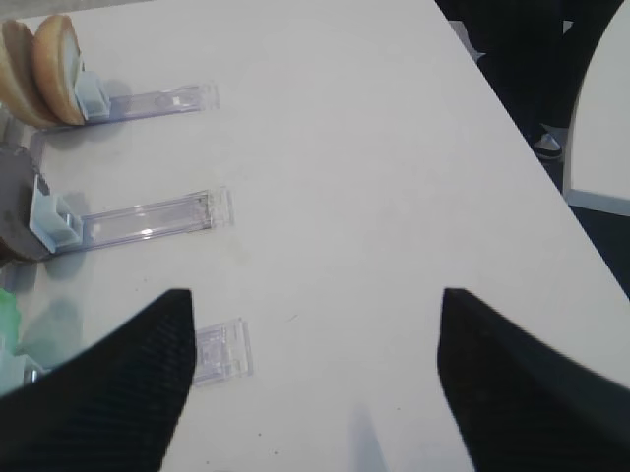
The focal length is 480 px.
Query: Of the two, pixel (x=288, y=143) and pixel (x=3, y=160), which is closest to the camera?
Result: pixel (x=3, y=160)
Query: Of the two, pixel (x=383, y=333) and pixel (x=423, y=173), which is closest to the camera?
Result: pixel (x=383, y=333)
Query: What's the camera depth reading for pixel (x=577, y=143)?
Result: 42.8 cm
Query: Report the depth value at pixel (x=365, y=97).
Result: 44.7 cm
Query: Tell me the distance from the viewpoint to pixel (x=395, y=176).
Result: 38.9 cm
